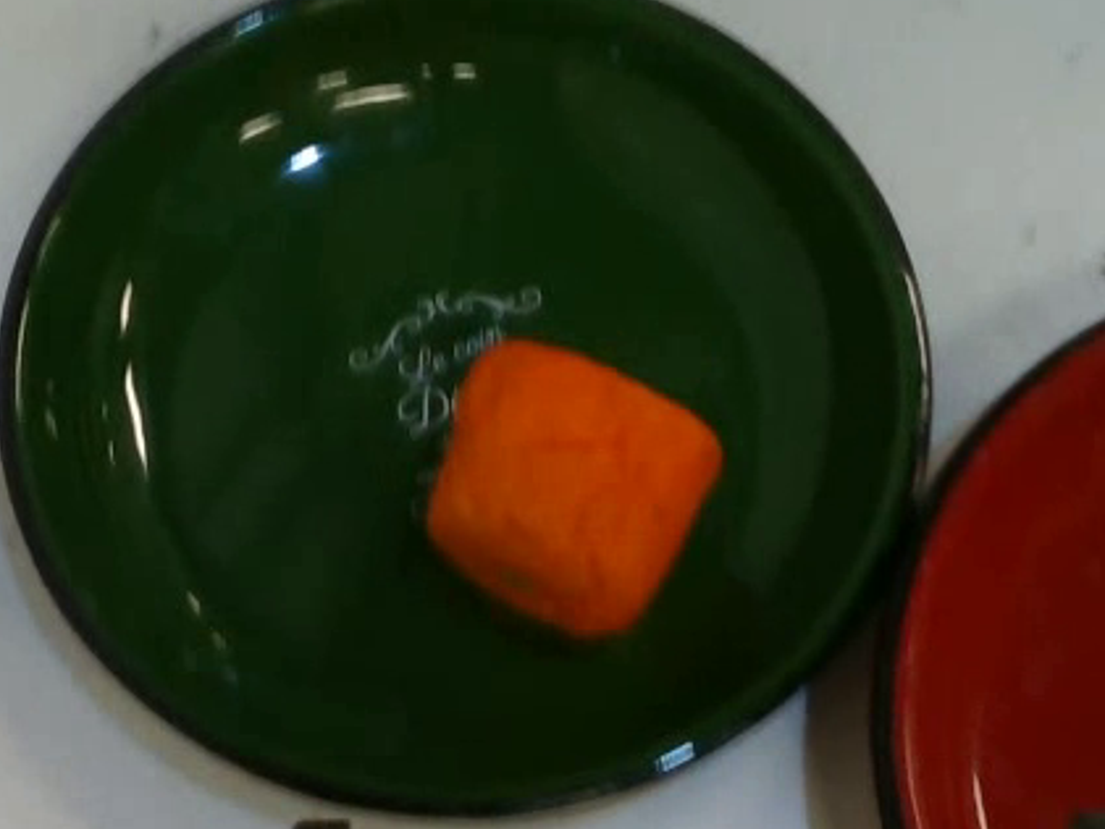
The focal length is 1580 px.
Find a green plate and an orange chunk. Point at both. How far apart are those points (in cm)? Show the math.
Green plate: at (416, 166), depth ≈ 43.1 cm
Orange chunk: at (578, 476), depth ≈ 34.6 cm
Difference in the image plane ≈ 9.6 cm
Depth difference = 43.1 - 34.6 = 8.5 cm
Distance = sqrt(difference in the image plane^2 + depth difference^2) = sqrt(9.6^2 + 8.5^2) = 12.8 cm
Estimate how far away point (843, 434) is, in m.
0.384
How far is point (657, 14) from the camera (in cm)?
41.5
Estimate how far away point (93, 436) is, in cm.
39.9
